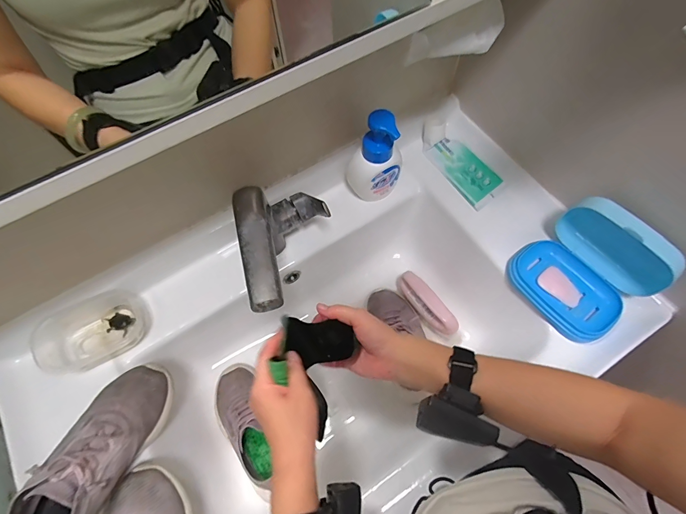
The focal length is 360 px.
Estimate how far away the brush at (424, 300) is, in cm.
61.5
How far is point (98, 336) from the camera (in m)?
0.460
